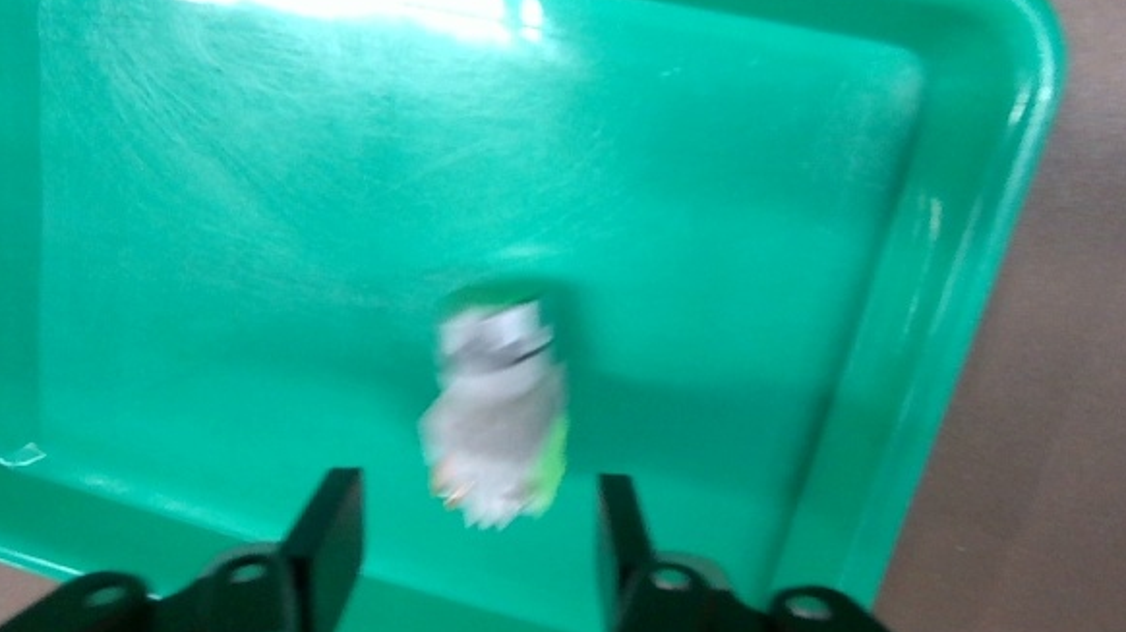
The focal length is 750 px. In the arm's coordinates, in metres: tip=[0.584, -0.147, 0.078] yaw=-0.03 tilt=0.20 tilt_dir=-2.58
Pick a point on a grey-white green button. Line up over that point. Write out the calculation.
Grey-white green button: at (502, 416)
Where the gripper would land: (519, 437)
Error right in the image ≈ -0.006 m
Error up in the image ≈ 0.005 m
Image right, in the arm's axes = (cos(yaw), sin(yaw)) = (cos(-0.03), sin(-0.03)) = (1.000, -0.030)
Image up, in the arm's axes = (-sin(yaw), cos(yaw)) = (0.030, 1.000)
Move = error right · image right + error up · image up = -0.006 · (1.000, -0.030) + 0.005 · (0.030, 1.000) = (-0.006, 0.005) m
New position = tip + move = (0.584, -0.147) + (-0.006, 0.005) = (0.578, -0.142) m
Length of the move = √((-0.006)² + 0.005²) = 0.008 m
Already lined up (within 0.02 m)? 0.008 < 0.02, so yes
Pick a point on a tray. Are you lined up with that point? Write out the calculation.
Tray: at (132, 97)
Where the gripper would land: (519, 437)
Error right in the image ≈ -0.131 m
Error up in the image ≈ 0.099 m
Image right, in the arm's axes = (cos(yaw), sin(yaw)) = (cos(-0.03), sin(-0.03)) = (1.000, -0.030)
Image up, in the arm's axes = (-sin(yaw), cos(yaw)) = (0.030, 1.000)
Move = error right · image right + error up · image up = -0.131 · (1.000, -0.030) + 0.099 · (0.030, 1.000) = (-0.128, 0.103) m
New position = tip + move = (0.584, -0.147) + (-0.128, 0.103) = (0.456, -0.044) m
Length of the move = √((-0.128)² + 0.103²) = 0.164 m
Lined up (within 0.02 m)? 0.164 ≥ 0.02, so no
